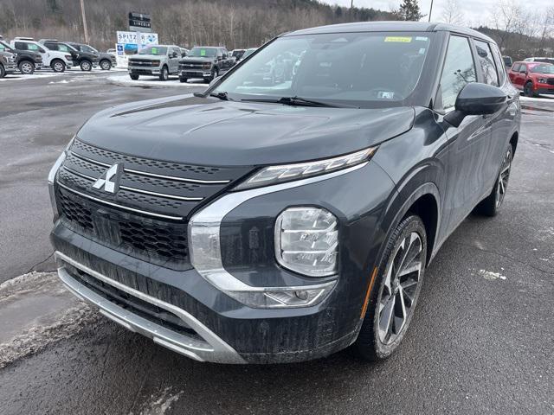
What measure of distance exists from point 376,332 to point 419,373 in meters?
0.43

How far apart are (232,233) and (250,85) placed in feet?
6.48

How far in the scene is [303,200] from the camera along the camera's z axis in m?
1.79

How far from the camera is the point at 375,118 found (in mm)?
2297

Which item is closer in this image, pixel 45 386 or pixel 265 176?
pixel 265 176

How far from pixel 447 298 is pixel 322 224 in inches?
75.3

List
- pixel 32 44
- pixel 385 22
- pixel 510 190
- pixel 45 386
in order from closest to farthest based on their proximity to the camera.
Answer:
pixel 45 386, pixel 385 22, pixel 510 190, pixel 32 44

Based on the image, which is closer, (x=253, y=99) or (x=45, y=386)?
(x=45, y=386)

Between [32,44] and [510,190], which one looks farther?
[32,44]

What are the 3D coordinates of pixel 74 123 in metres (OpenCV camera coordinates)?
(-4.96, -2.07, 10.72)

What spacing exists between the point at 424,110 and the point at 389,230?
937 mm

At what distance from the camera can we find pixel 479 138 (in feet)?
11.1

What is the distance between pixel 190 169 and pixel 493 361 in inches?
81.2

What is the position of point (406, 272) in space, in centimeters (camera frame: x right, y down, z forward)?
(76, 39, 258)

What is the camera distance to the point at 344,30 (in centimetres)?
354

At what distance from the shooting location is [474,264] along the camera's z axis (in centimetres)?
382

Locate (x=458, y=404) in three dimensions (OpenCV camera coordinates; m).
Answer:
(0.93, 1.01, 2.23)

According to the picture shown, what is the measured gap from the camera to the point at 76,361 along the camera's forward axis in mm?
2531

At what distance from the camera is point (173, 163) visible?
193cm

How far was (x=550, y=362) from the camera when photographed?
2.55m

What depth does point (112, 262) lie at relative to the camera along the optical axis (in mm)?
2059

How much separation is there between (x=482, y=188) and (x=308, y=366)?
2.39 m

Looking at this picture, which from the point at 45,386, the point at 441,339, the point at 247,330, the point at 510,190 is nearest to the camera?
the point at 247,330
